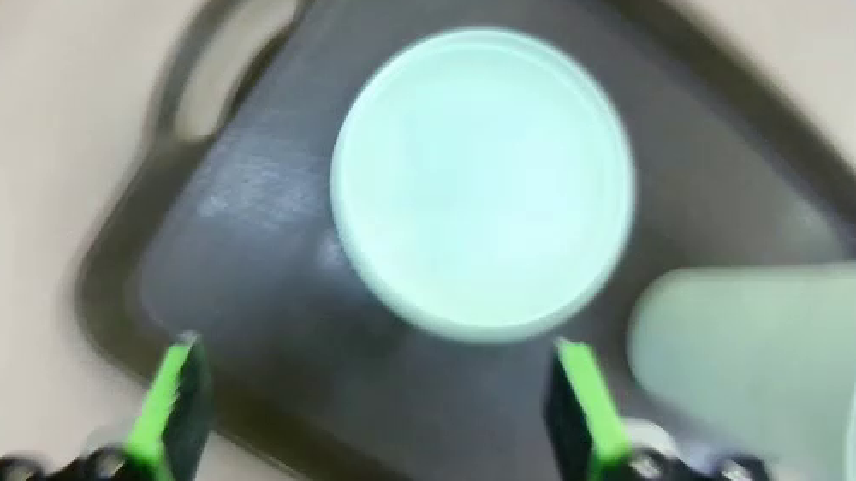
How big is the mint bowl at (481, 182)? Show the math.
True size: about 11.8 cm
Opposite edges: (483, 26), (483, 343)
Apparent size = 343 - 26 = 317 px
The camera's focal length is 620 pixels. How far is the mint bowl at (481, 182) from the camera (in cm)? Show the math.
Distance = focal length * true size / apparent size = 620 * 11.8 / 317 = 23.1 cm
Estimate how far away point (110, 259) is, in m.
0.245
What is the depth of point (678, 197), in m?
0.287
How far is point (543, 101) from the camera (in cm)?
23.7
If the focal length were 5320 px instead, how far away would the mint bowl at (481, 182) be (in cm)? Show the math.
Distance = focal length * true size / apparent size = 5320 * 11.8 / 317 = 198.0 cm
